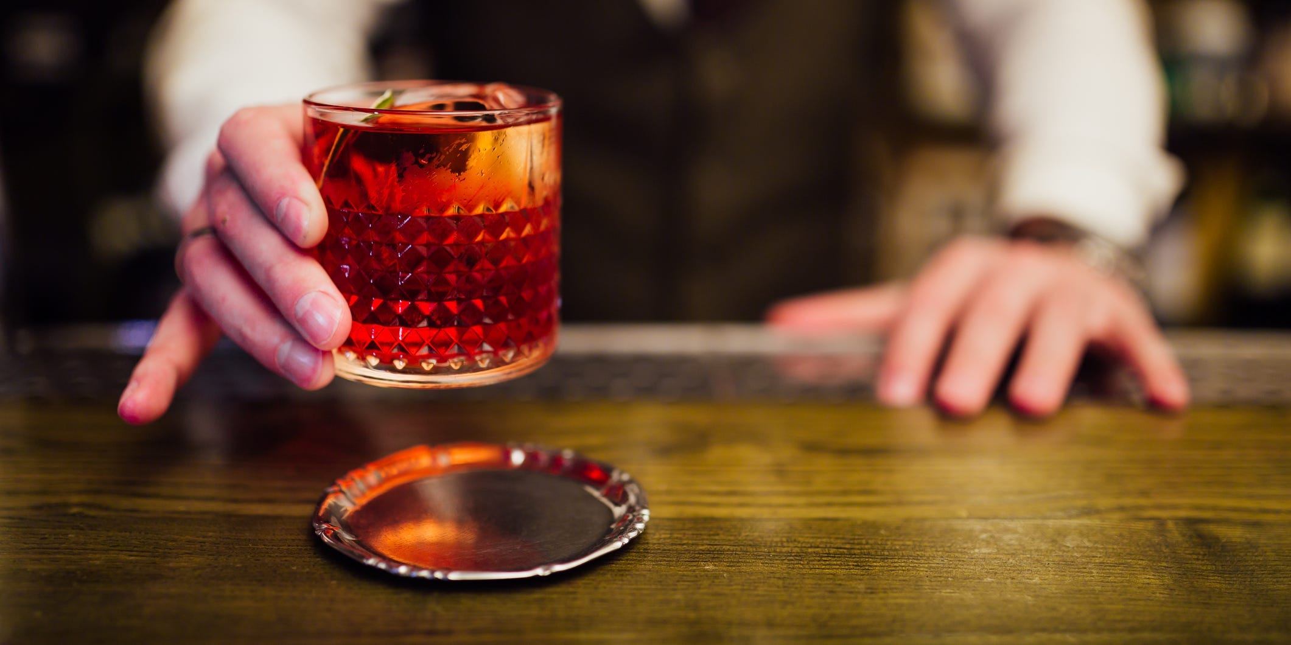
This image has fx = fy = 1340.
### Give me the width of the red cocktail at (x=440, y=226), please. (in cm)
9.2cm

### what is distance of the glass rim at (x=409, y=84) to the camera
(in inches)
17.5in

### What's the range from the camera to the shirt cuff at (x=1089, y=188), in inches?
26.9in

